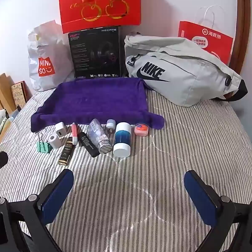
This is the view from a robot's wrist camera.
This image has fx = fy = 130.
| nearer of the white roll at (53, 140) and the purple tray at (92, 99) | white roll |
| physical length of the blue-and-white tube at (122, 139) (mm) | 81 |
| grip width for the pink tin at (141, 129) (mm) | 35 |
